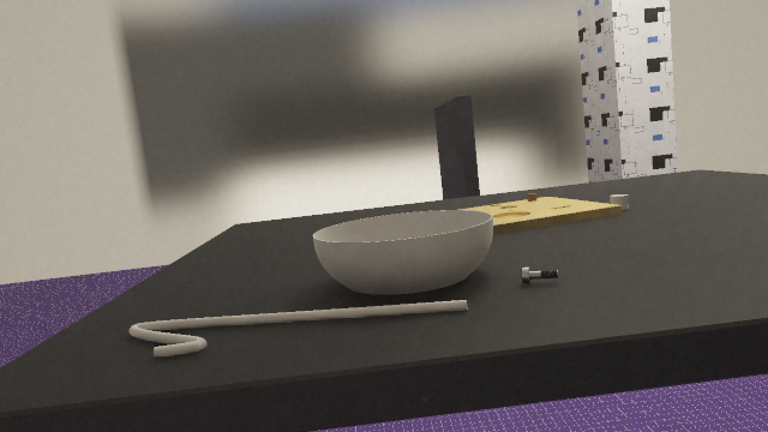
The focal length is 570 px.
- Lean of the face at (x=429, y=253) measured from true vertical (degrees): 10°
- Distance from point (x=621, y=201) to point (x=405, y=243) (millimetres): 391 millimetres
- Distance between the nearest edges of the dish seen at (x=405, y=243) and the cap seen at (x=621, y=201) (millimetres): 268 millimetres
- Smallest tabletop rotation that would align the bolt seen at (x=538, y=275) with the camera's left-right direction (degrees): 20°
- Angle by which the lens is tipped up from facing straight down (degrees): 83°
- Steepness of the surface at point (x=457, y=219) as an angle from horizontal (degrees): 85°
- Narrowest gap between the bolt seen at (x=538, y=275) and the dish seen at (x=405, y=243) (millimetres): 31 millimetres
